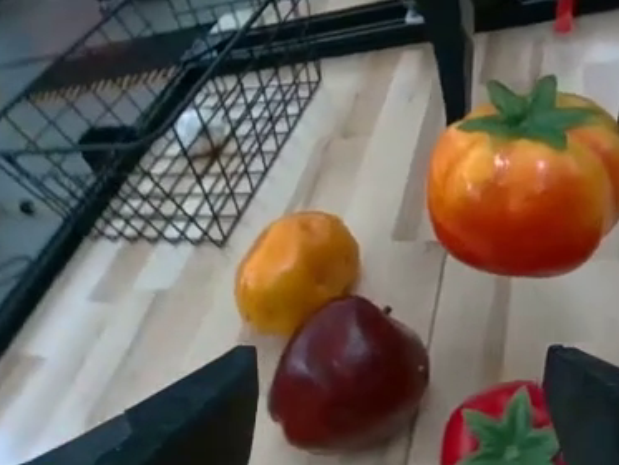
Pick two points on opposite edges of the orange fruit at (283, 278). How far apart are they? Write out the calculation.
Actual size ≈ 8.8 cm
Endpoints: (239, 313), (348, 229)
Apparent size = sqrt((348 - 239)^2 + (313 - 229)^2) = 138 px
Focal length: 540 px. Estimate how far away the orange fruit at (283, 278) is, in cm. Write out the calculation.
Distance = focal length * actual size / apparent size = 540 * 8.8 / 138 = 34.4 cm
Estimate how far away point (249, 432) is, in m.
0.099
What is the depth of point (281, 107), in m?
0.562
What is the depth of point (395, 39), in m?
0.565
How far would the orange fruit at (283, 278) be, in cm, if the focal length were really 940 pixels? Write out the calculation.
Distance = focal length * actual size / apparent size = 940 * 8.8 / 138 = 59.9 cm
